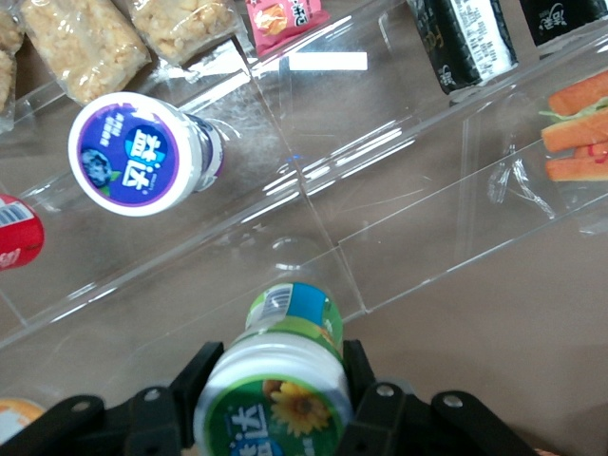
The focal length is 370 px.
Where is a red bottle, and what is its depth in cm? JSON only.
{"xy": [22, 230], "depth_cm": 23.1}
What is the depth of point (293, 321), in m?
0.143
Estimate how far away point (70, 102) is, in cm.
31.9
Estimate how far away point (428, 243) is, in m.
0.344
